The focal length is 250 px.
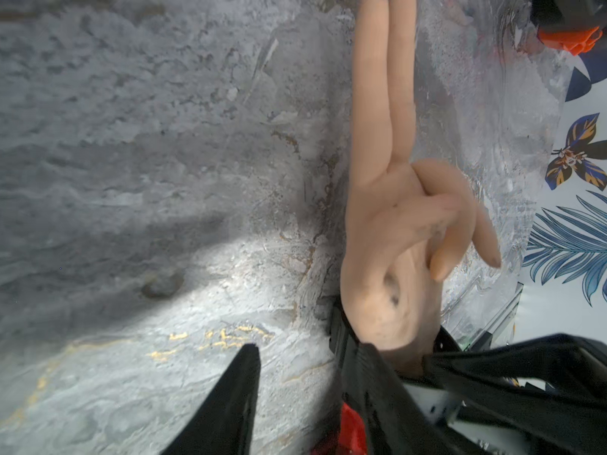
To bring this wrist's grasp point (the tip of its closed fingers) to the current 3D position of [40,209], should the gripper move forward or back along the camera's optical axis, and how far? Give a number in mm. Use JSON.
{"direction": "back", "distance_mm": 19}

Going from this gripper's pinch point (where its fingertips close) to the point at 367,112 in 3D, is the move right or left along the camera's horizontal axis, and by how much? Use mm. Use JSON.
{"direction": "right", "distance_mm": 25}

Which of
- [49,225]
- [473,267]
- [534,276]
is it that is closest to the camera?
[49,225]

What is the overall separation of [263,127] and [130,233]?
6.5 centimetres

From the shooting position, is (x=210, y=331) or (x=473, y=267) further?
(x=473, y=267)

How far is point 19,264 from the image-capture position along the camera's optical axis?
79 millimetres

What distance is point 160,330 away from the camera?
0.110 meters

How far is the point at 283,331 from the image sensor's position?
0.501 ft

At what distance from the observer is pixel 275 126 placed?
0.377 feet

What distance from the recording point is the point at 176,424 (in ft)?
0.415

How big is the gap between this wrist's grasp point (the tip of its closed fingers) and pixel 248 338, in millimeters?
52

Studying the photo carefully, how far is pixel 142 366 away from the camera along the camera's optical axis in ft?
0.359

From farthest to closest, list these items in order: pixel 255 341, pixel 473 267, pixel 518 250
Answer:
pixel 518 250, pixel 473 267, pixel 255 341

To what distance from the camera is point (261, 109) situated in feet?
0.358

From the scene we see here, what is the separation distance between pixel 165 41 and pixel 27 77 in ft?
0.125

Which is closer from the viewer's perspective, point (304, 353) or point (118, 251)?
point (118, 251)

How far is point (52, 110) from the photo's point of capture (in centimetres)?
7.4

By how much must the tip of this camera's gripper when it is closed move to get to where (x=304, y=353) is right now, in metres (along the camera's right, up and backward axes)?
(-0.002, -0.031, -0.072)

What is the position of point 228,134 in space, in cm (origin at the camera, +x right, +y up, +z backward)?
(-3.0, 3.6, -10.4)

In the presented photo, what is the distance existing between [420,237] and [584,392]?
0.125 metres

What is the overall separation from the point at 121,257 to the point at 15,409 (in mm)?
55

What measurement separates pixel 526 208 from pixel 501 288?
0.449ft

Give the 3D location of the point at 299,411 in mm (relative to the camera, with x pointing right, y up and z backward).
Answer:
(-3, -119, -183)

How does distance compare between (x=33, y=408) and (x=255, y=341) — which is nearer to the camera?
(x=33, y=408)

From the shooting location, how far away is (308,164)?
5.18 inches

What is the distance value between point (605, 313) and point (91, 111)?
0.774 meters

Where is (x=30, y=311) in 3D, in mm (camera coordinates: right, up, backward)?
(-86, -25, -84)
